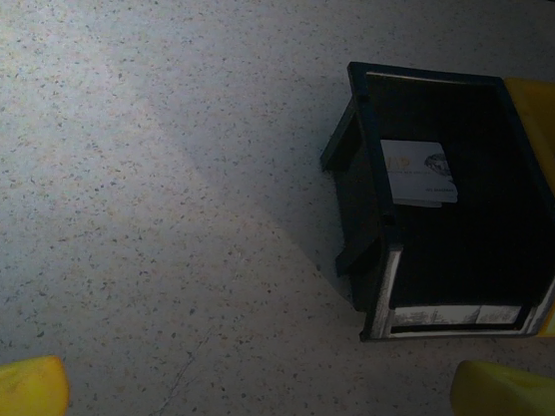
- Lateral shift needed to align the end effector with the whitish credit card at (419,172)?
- Close to 13.2 centimetres right.
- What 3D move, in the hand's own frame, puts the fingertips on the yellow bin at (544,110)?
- Move the gripper 22.2 centimetres right, 2.6 centimetres up and 25.0 centimetres forward.
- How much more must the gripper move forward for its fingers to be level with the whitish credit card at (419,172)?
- The whitish credit card at (419,172) is 24.3 centimetres ahead.
